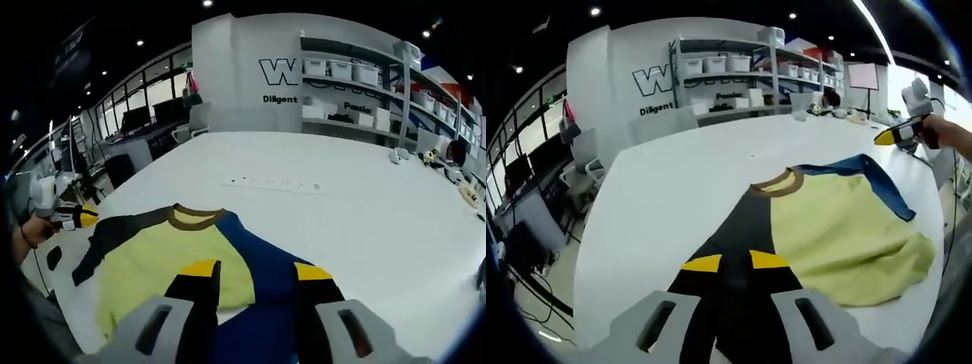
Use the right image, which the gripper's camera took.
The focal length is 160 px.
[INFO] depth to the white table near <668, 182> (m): 0.377
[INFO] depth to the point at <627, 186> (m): 0.385
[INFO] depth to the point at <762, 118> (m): 1.051
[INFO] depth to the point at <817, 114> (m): 1.186
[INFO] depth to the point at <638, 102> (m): 1.846
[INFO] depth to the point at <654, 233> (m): 0.234
